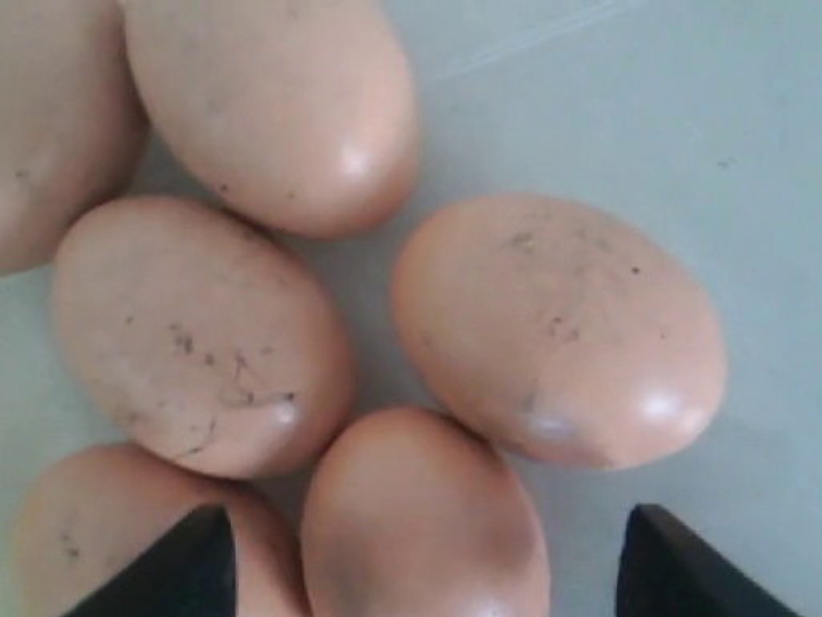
How should the jaws travel relative to themselves to get to the brown egg located at (427, 568)?
0.0 cm to the left, 0.3 cm down and 0.3 cm forward from the fingertips.
